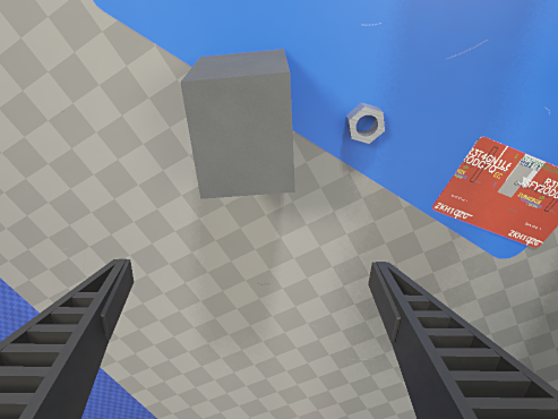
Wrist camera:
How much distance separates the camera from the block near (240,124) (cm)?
18.8 centimetres
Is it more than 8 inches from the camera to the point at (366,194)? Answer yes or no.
yes
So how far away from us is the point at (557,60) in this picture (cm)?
24.5 centimetres
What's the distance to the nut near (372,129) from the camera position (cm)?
25.4 centimetres
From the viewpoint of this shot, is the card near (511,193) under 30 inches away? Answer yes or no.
yes
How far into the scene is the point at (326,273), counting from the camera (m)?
0.310 metres
